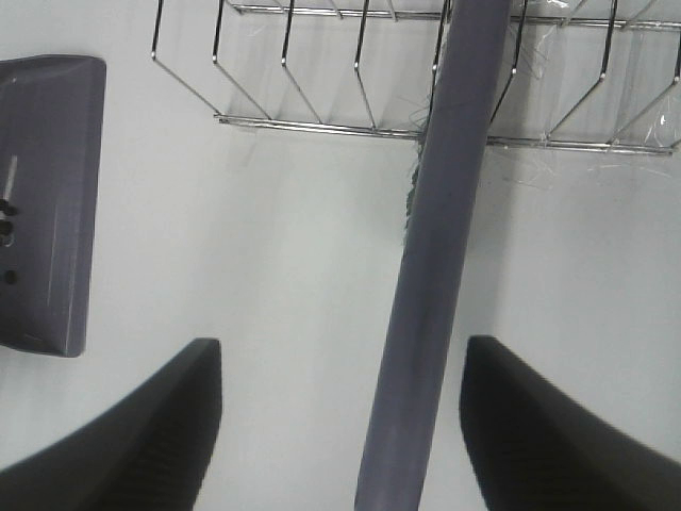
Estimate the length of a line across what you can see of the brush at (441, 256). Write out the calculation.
Actual size ≈ 2.6 cm
Edges: (405, 250), (463, 261)
Size in pixels = √((463 - 405)² + (261 - 250)²) = 59 px
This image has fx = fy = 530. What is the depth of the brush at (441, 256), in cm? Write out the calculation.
Distance = focal length × actual size / size in pixels = 530 × 2.6 / 59 = 23.4 cm
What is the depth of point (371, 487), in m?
0.23
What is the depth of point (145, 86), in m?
0.40
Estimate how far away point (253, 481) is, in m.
0.38
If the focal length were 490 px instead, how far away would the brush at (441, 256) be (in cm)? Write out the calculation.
Distance = focal length × actual size / size in pixels = 490 × 2.6 / 59 = 21.6 cm
